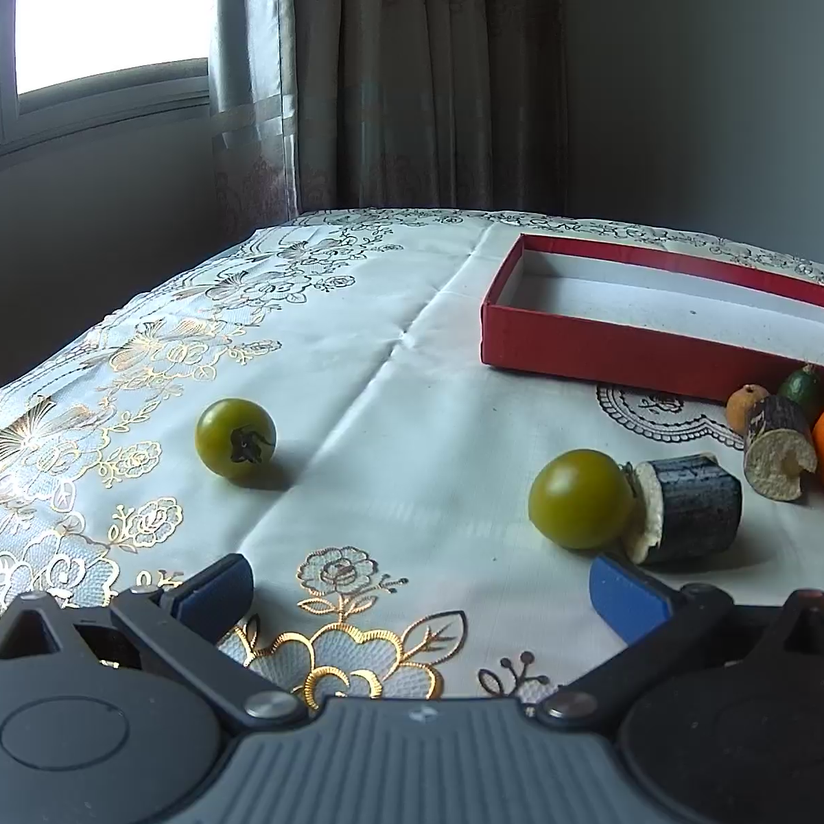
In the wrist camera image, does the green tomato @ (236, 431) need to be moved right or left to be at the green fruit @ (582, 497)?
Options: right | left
right
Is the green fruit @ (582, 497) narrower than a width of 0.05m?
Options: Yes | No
Yes
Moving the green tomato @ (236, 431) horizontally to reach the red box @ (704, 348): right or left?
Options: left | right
right
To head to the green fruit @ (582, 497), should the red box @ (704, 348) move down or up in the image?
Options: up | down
down
